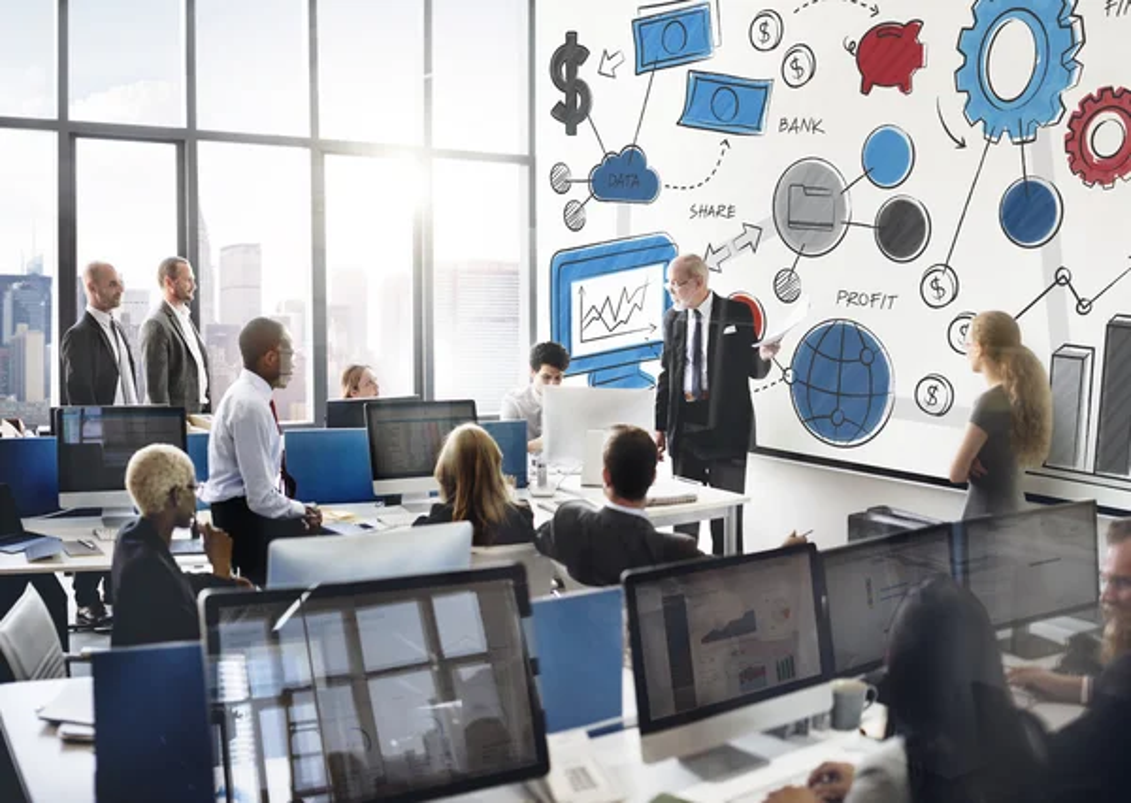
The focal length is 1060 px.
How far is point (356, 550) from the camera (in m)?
2.021
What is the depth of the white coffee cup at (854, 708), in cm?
203.7
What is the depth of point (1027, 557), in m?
2.451
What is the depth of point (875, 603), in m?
2.078
